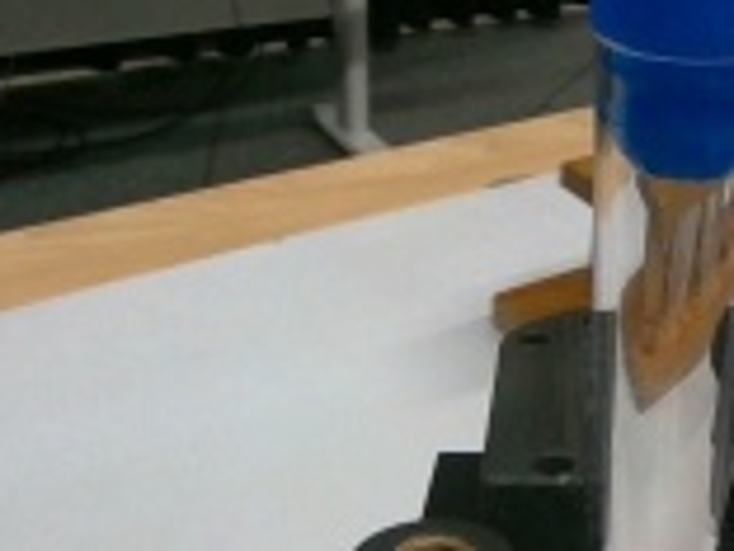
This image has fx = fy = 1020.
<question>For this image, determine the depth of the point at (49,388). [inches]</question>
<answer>15.1 in.</answer>
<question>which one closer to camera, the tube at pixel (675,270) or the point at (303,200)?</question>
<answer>The tube at pixel (675,270).</answer>
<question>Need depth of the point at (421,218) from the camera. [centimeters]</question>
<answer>48.7 cm.</answer>
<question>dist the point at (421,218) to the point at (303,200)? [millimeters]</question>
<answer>82 mm.</answer>
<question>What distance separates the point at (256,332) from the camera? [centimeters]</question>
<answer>41.1 cm.</answer>
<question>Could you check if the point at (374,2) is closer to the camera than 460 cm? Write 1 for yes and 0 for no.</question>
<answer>1</answer>
